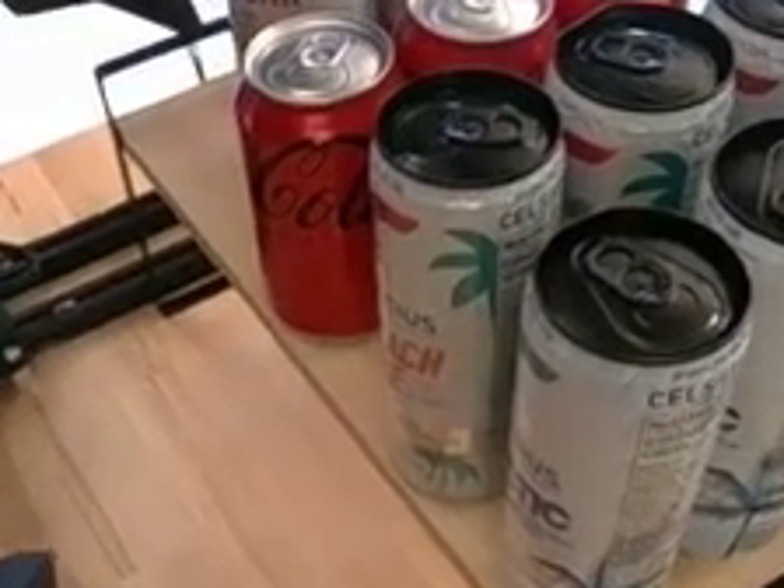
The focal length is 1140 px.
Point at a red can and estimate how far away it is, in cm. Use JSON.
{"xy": [316, 57], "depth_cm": 41.1}
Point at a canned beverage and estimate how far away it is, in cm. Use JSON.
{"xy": [463, 162], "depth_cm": 32.2}
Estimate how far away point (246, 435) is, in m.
0.64
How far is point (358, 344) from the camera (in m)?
0.48
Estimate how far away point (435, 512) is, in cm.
43.2
